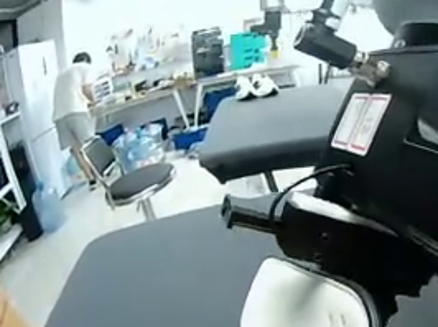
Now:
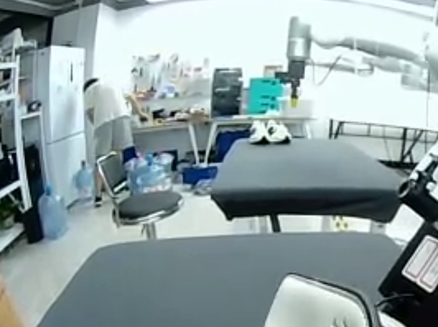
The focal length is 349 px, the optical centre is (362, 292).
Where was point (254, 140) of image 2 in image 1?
[240, 97]
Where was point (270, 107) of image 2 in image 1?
[255, 60]
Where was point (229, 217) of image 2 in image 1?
[223, 181]
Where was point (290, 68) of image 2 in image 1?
[266, 19]
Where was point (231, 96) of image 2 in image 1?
[213, 55]
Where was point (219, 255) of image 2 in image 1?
[210, 229]
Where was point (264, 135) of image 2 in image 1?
[250, 90]
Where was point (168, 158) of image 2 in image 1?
[157, 128]
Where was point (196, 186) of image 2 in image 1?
[190, 150]
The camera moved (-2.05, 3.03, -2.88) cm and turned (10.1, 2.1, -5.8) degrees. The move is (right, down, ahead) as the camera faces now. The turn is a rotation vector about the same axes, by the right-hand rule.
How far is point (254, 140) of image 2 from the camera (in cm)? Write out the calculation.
Match in image 1: (240, 97)
Lens distortion: too large to triangulate
Depth by eye ≈ 179.0 cm
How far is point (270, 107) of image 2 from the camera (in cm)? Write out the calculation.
Match in image 1: (255, 60)
Lens distortion: too large to triangulate
Depth by eye ≈ 388.0 cm
